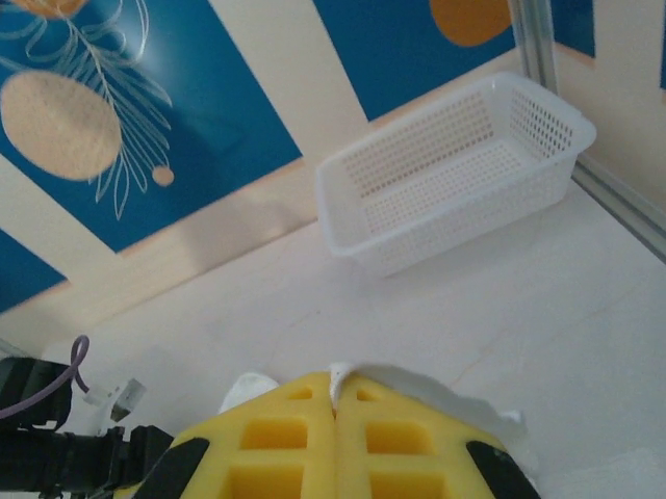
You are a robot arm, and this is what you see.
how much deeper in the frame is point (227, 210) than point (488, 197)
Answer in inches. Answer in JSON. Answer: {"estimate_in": 10.5}
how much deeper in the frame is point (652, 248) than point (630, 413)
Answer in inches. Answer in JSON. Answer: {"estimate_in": 3.7}
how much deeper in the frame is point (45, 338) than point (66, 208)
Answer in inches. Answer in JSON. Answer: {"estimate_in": 7.6}
